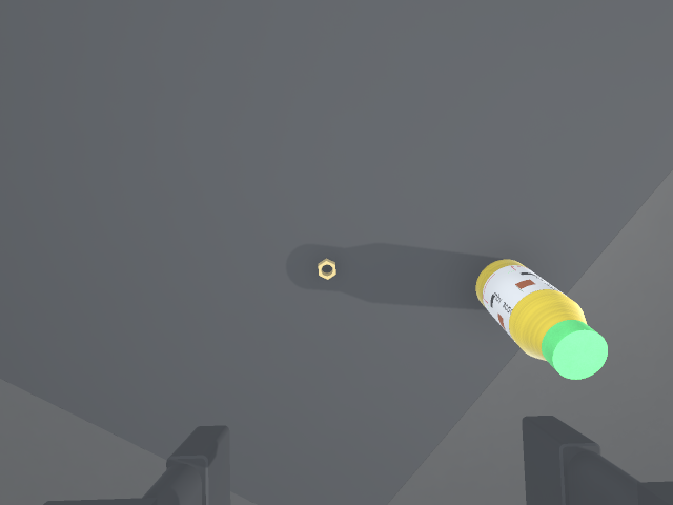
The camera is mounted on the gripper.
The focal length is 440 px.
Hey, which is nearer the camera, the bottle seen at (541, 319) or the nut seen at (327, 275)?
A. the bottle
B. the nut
A
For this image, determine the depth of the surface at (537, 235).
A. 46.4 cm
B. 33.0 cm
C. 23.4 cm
B
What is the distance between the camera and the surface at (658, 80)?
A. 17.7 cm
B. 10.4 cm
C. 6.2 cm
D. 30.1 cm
D
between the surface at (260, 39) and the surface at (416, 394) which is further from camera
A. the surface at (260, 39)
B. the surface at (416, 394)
B
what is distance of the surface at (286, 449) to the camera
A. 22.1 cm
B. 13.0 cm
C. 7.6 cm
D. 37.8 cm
D
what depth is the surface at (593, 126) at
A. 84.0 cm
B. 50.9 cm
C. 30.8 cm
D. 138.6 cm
C
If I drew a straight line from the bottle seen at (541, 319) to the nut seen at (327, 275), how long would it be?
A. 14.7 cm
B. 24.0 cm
A
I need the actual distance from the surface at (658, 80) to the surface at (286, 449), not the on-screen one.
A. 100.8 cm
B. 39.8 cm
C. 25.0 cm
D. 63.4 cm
B
